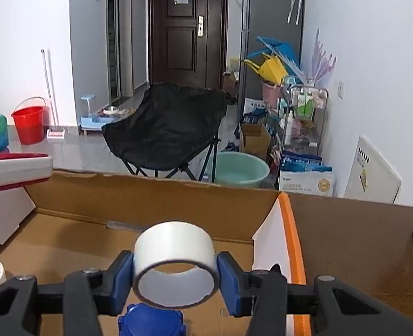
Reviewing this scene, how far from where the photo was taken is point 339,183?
149.0cm

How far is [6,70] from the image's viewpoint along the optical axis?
2.431 metres

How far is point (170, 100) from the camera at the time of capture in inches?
64.15

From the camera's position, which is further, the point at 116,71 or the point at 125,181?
the point at 116,71

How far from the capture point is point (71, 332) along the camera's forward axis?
5.7 cm

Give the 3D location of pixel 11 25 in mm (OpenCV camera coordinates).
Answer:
(-1803, -1408, 2223)

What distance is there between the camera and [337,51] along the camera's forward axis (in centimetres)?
162.8

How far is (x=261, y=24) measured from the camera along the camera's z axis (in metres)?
2.575

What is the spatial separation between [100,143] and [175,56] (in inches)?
98.48

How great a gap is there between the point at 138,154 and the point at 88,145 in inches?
49.24

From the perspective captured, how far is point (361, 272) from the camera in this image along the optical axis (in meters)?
0.299

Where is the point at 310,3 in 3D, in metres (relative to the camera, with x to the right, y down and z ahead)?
(0.911, -1.408, 2.230)

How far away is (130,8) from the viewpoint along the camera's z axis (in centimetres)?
351.3

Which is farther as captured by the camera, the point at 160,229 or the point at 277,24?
the point at 277,24

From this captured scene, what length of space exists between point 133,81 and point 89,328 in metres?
4.284

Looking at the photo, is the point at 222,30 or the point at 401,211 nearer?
the point at 401,211

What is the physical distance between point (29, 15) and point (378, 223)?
2.974 m
